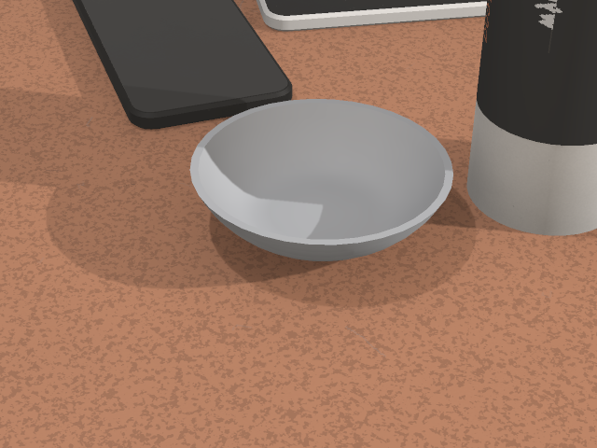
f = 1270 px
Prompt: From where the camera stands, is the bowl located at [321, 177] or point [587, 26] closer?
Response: Pretty sure it's point [587, 26].

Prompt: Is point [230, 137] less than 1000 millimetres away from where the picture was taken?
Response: yes

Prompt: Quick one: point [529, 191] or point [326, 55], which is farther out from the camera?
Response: Point [326, 55] is deeper.

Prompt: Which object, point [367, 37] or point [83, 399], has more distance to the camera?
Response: My answer is point [367, 37].

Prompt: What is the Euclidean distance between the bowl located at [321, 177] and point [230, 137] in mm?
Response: About 39 millimetres, straight-line.

